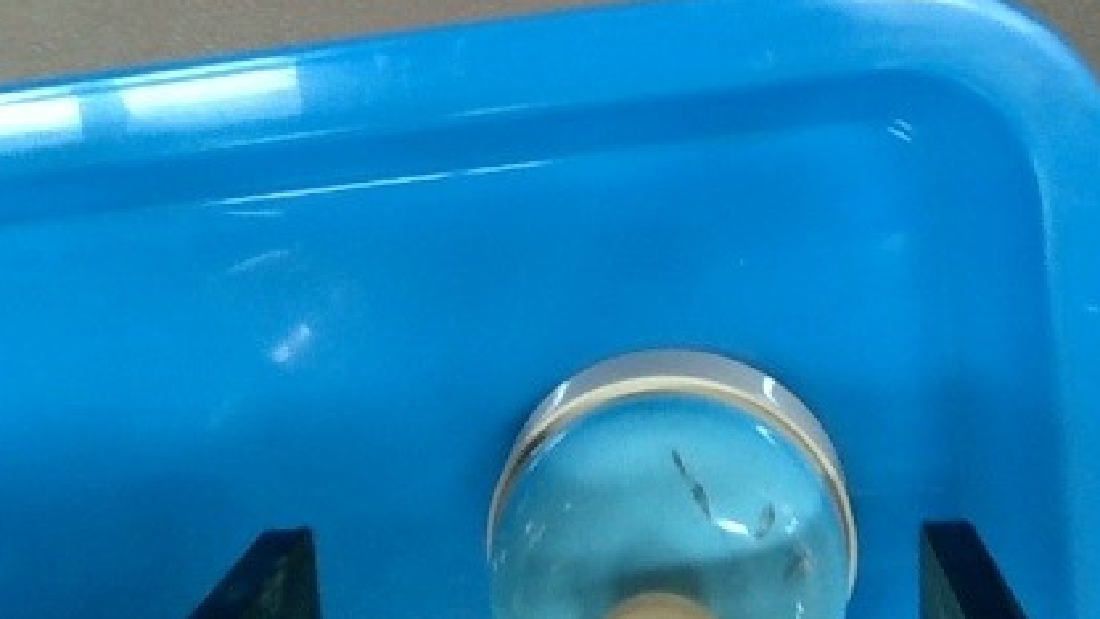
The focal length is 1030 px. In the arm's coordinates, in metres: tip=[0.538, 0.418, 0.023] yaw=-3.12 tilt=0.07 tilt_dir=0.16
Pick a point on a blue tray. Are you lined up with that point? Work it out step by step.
Blue tray: at (159, 313)
Spot straight below the gripper: (618, 543)
Offset right in the picture ≈ -0.087 m
Offset up in the picture ≈ 0.032 m
Picture right, in the arm's axes = (cos(yaw), sin(yaw)) = (cos(-3.12), sin(-3.12)) = (-1.000, -0.022)
Picture up, in the arm's axes = (-sin(yaw), cos(yaw)) = (0.022, -1.000)
Move = offset right × picture right + offset up × picture up = -0.087 × (-1.000, -0.022) + 0.032 × (0.022, -1.000) = (0.088, -0.030) m
Target = tip + move = (0.538, 0.418) + (0.088, -0.030) = (0.626, 0.388) m
Length of the move = √(0.088² + (-0.030)²) = 0.093 m
Lined up (within 0.02 m)? 0.093 ≥ 0.02, so no
